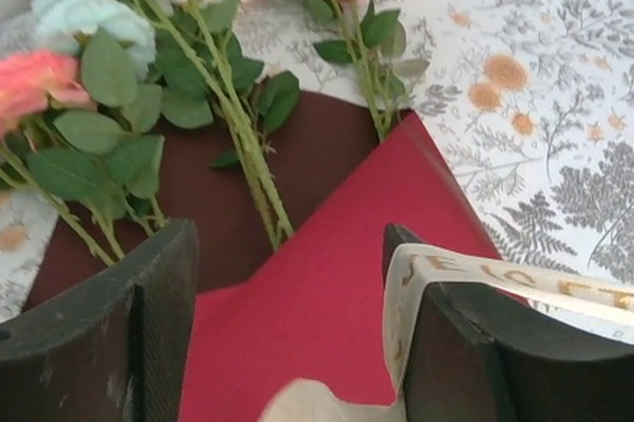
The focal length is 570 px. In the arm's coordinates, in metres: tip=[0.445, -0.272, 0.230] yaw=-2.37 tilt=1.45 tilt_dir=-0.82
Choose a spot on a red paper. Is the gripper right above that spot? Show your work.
Red paper: pixel (305, 320)
Spot straight below the gripper: (244, 372)
Offset right in the picture: about 0.032 m
Offset up in the picture: about 0.030 m
Picture right, in the arm's axes = (cos(yaw), sin(yaw)) = (cos(-2.37), sin(-2.37)) = (-0.717, -0.697)
Picture up, in the arm's axes = (-sin(yaw), cos(yaw)) = (0.697, -0.717)
Move = offset right * picture right + offset up * picture up = 0.032 * (-0.717, -0.697) + 0.030 * (0.697, -0.717) = (-0.002, -0.044) m
Target = tip + move = (0.445, -0.272) + (-0.002, -0.044) = (0.443, -0.316) m
Distance to move = sqrt((-0.002)^2 + (-0.044)^2) = 0.044 m
Lined up (within 0.02 m)? 0.044 >= 0.02, so no
